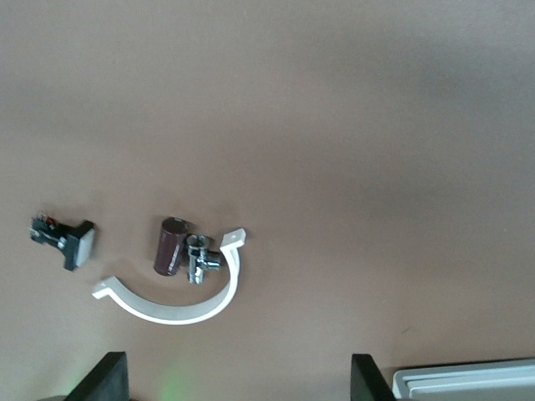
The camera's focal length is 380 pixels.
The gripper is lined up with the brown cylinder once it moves 82 mm left and 42 mm up.
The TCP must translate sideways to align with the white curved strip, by 169 mm left.
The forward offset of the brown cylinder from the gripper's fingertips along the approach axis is 235 mm.
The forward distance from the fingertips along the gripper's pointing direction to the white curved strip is 278 mm.
